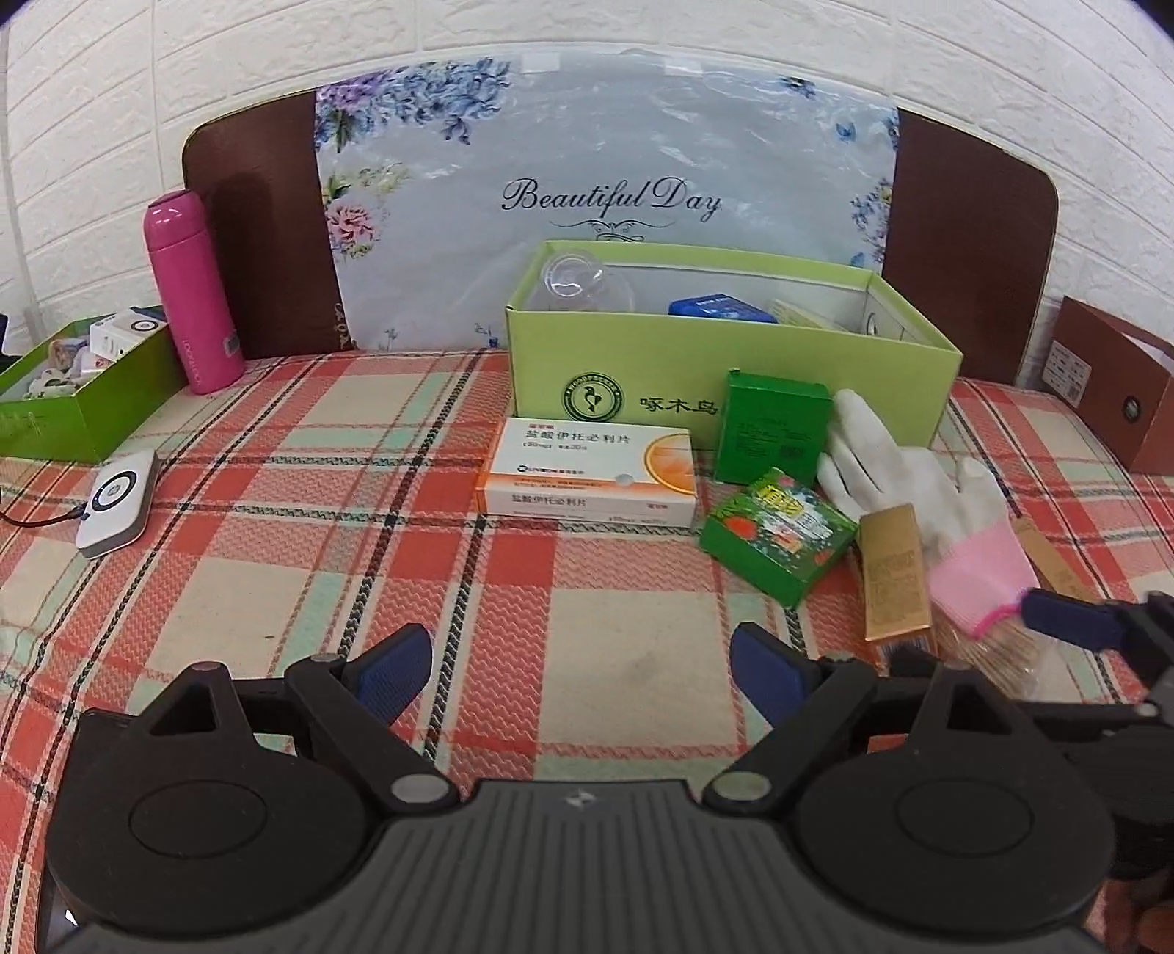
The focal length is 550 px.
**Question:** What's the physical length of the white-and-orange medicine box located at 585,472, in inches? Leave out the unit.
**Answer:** 4.4

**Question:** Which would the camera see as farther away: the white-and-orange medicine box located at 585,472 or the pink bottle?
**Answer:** pink bottle

